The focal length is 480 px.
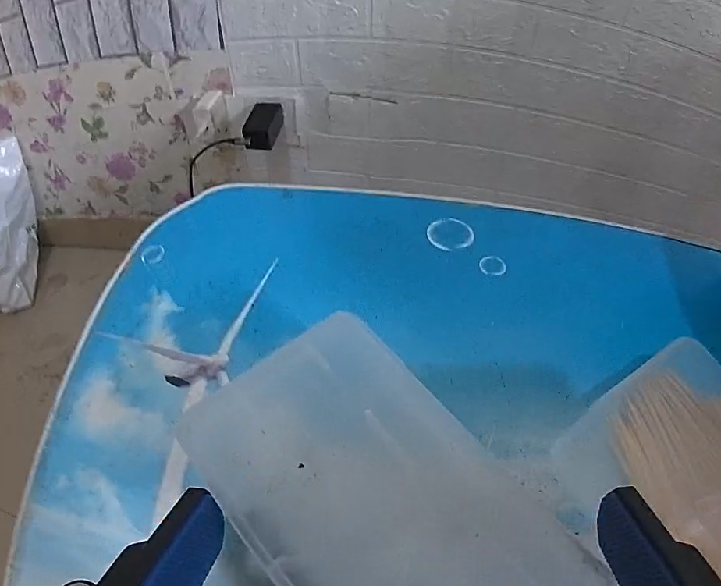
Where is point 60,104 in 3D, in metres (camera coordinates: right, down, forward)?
(-0.536, -0.350, 0.688)

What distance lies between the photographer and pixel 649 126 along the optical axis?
54.4 centimetres

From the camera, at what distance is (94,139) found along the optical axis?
0.748 metres

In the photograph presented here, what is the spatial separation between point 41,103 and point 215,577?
0.904 m

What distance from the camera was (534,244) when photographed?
194 millimetres

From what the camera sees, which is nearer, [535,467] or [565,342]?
[535,467]

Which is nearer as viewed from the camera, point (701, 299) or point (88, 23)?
point (701, 299)

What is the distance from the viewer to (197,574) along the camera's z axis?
8.7 cm

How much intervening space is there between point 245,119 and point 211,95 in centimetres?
6.4

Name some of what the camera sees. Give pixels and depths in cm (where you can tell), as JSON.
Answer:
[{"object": "white embossed brick-pattern wall", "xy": [484, 33], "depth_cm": 51.6}, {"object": "smaller clear plastic box", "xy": [702, 463]}, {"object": "glossy printed table", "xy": [328, 244], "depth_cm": 19.6}]

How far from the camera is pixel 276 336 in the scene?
168 mm

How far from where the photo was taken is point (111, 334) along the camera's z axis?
0.171 metres

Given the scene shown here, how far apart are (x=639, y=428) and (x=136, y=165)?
34.24 inches

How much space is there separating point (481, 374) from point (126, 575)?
0.123 m

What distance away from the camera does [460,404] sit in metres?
0.148

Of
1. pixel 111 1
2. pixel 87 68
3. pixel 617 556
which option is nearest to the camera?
pixel 617 556

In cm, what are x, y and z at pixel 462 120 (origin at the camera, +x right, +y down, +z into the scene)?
(13.3, -23.9, 62.0)

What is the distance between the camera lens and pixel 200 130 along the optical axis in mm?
635
